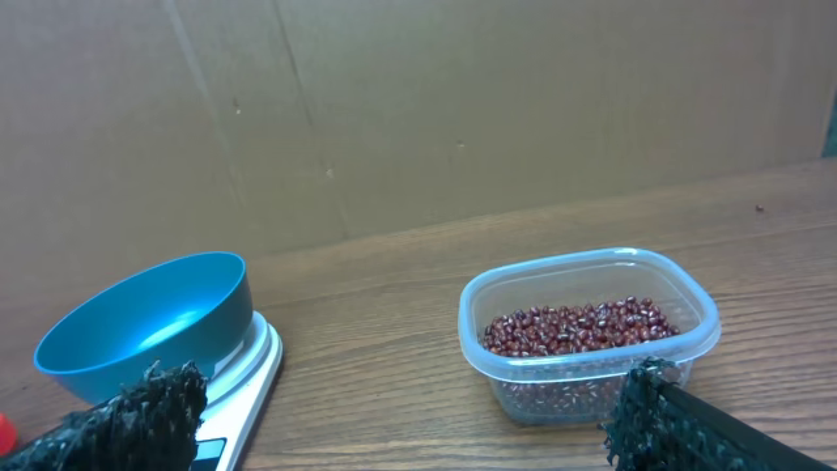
To be level with the blue bowl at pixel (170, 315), the gripper must still advance 28.5 cm.
Compared with the jaws, the blue bowl is off to the left.
Depth-wise, along the approach, the scale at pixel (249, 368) lies in front of the fingers by 21.1 cm.
To reach the scale, the hand has to go left.
